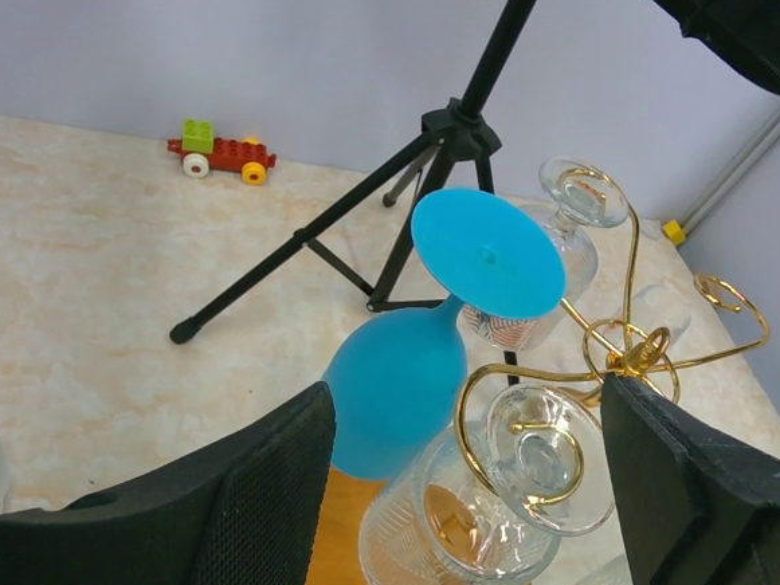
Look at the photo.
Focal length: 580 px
- Is the gripper more to the left than the tripod is?
- Nope.
- I want to know how far the tripod is from the camera. A rough figure will do.
- ~46 centimetres.
- How far must I push the gripper forward so the fingertips line up with the blue goblet? A rough figure will do.
- ~11 centimetres.
